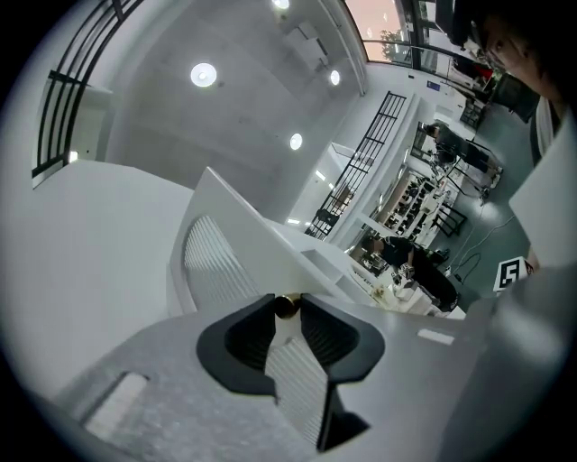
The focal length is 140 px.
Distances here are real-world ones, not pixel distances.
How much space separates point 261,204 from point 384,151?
5.36 meters

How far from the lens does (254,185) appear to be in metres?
5.12

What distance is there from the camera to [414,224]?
11.871 ft

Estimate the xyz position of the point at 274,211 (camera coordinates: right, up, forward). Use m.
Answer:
(-0.609, 0.832, 6.087)

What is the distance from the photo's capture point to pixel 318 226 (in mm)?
5544

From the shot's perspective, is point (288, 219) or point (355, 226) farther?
point (288, 219)

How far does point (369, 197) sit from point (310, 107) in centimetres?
424.1

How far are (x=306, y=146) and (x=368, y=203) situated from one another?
135.41 inches

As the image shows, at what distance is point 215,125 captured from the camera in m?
3.13

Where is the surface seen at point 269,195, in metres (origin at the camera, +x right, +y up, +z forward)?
(-0.843, 1.549, 5.936)

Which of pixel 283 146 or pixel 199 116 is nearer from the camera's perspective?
pixel 199 116

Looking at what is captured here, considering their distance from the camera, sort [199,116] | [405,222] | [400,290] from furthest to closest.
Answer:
[405,222] → [199,116] → [400,290]

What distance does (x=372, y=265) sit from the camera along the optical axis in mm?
6356

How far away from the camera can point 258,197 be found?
5.59m

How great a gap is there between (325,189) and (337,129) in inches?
115.59

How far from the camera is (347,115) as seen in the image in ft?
15.86

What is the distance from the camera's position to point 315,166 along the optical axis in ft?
18.81
